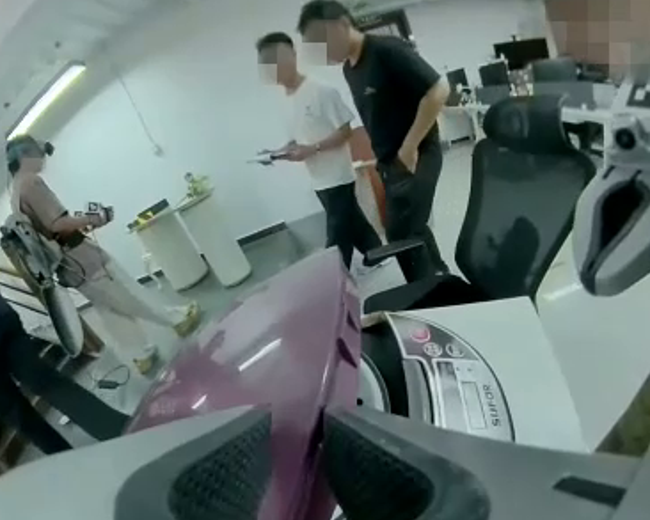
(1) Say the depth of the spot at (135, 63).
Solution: The spot at (135, 63) sits about 6.0 feet away.
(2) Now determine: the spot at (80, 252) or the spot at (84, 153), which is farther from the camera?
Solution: Probably the spot at (84, 153).
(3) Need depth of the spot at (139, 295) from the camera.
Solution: About 4.4 feet from the camera.
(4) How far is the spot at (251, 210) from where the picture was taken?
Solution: 8.8 feet, roughly.
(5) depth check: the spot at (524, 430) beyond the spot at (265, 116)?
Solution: no
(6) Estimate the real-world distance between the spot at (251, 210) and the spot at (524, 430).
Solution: Roughly 8.9 feet.
